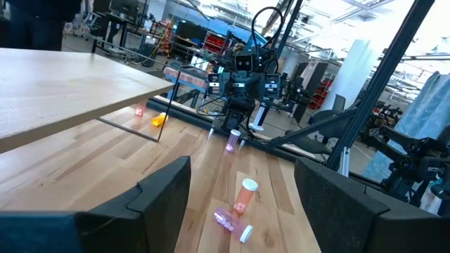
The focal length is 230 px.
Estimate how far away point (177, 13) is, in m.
3.943
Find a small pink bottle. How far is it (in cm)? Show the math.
Pixel: (241, 230)
Edge pixels: (214, 213), (249, 235)
Size in pixels = √((249 - 214)² + (235 - 213)²) = 41 px
True size ≈ 6.9 cm
Distance = focal length · true size / size in pixels = 230 · 6.9 / 41 = 38.7 cm
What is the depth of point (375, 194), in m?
0.070
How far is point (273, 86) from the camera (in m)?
0.591
